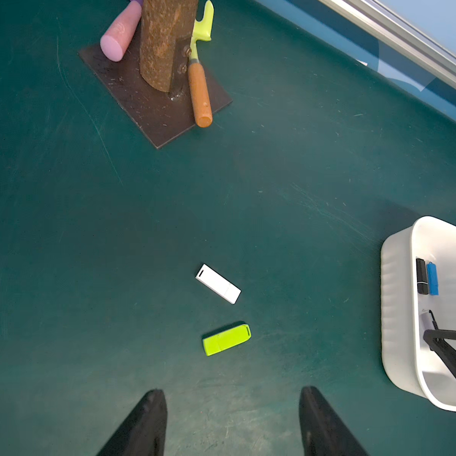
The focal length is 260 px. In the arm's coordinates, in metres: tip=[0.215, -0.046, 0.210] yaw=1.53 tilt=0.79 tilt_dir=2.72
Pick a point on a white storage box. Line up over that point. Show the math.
White storage box: pixel (391, 300)
Where the gripper would land: (171, 333)
Error right in the picture ~ 0.307 m
Error up in the picture ~ 0.035 m
Picture right, in the arm's axes = (cos(yaw), sin(yaw)) = (cos(1.53), sin(1.53)) = (0.041, 0.999)
Picture up, in the arm's axes = (-sin(yaw), cos(yaw)) = (-0.999, 0.041)
Move = error right * picture right + error up * picture up = 0.307 * (0.041, 0.999) + 0.035 * (-0.999, 0.041) = (-0.022, 0.308) m
Target = tip + move = (0.215, -0.046) + (-0.022, 0.308) = (0.193, 0.262) m
Length of the move = sqrt((-0.022)**2 + 0.308**2) = 0.309 m
Lined up to begin with (within 0.02 m)? 0.309 >= 0.02, so no
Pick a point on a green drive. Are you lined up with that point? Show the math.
Green drive: pixel (227, 339)
Where the gripper would land: (171, 333)
Error right in the picture ~ 0.063 m
Error up in the picture ~ -0.007 m
Picture right, in the arm's axes = (cos(yaw), sin(yaw)) = (cos(1.53), sin(1.53)) = (0.041, 0.999)
Picture up, in the arm's axes = (-sin(yaw), cos(yaw)) = (-0.999, 0.041)
Move = error right * picture right + error up * picture up = 0.063 * (0.041, 0.999) + (-0.007) * (-0.999, 0.041) = (0.010, 0.063) m
Target = tip + move = (0.215, -0.046) + (0.010, 0.063) = (0.225, 0.017) m
Length of the move = sqrt(0.010**2 + 0.063**2) = 0.064 m
Lined up (within 0.02 m)? 0.064 >= 0.02, so no
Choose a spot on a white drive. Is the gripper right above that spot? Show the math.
White drive: pixel (217, 284)
Where the gripper would land: (171, 333)
Error right in the picture ~ 0.050 m
Error up in the picture ~ 0.050 m
Picture right, in the arm's axes = (cos(yaw), sin(yaw)) = (cos(1.53), sin(1.53)) = (0.041, 0.999)
Picture up, in the arm's axes = (-sin(yaw), cos(yaw)) = (-0.999, 0.041)
Move = error right * picture right + error up * picture up = 0.050 * (0.041, 0.999) + 0.050 * (-0.999, 0.041) = (-0.048, 0.052) m
Target = tip + move = (0.215, -0.046) + (-0.048, 0.052) = (0.167, 0.006) m
Length of the move = sqrt((-0.048)**2 + 0.052**2) = 0.071 m
Lined up (within 0.02 m)? 0.071 >= 0.02, so no
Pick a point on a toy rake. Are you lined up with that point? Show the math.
Toy rake: pixel (200, 91)
Where the gripper would land: (171, 333)
Error right in the picture ~ 0.016 m
Error up in the picture ~ 0.271 m
Picture right, in the arm's axes = (cos(yaw), sin(yaw)) = (cos(1.53), sin(1.53)) = (0.041, 0.999)
Picture up, in the arm's axes = (-sin(yaw), cos(yaw)) = (-0.999, 0.041)
Move = error right * picture right + error up * picture up = 0.016 * (0.041, 0.999) + 0.271 * (-0.999, 0.041) = (-0.270, 0.027) m
Target = tip + move = (0.215, -0.046) + (-0.270, 0.027) = (-0.055, -0.019) m
Length of the move = sqrt((-0.270)**2 + 0.027**2) = 0.271 m
Lined up (within 0.02 m)? 0.271 >= 0.02, so no
